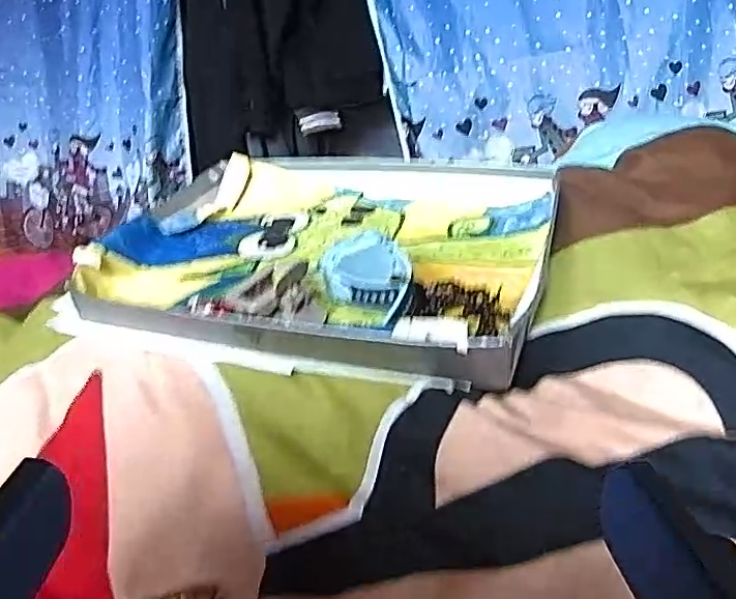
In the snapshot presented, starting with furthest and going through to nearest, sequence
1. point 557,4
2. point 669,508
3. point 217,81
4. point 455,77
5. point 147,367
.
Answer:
1. point 217,81
2. point 455,77
3. point 557,4
4. point 147,367
5. point 669,508

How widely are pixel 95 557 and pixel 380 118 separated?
113.1cm

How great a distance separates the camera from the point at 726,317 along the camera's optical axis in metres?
0.365

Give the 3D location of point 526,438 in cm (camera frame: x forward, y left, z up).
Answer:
(33.2, -8.6, -7.5)

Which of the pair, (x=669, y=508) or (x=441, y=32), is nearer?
(x=669, y=508)

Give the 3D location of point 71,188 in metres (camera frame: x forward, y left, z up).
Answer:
(1.310, 0.665, 0.249)

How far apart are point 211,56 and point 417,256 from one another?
32.84 inches

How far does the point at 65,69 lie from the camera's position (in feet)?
3.951

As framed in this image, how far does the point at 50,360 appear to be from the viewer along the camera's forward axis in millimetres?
463

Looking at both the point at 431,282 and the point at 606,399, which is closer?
the point at 606,399

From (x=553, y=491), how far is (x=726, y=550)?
24.3 cm

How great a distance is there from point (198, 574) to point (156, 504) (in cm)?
5.6

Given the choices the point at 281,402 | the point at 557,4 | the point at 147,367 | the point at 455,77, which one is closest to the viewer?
the point at 281,402

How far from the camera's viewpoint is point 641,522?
0.301 feet

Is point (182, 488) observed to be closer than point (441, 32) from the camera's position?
Yes

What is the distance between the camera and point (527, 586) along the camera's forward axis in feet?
0.943

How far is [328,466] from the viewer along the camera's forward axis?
35.9 centimetres

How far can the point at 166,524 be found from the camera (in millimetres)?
364

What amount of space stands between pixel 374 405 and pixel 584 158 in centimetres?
41.9

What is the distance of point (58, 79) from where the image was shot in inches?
48.14

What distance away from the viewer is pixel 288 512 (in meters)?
0.346

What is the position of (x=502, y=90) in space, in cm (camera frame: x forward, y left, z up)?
(105.9, -23.9, 36.4)

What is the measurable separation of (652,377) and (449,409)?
0.128 meters
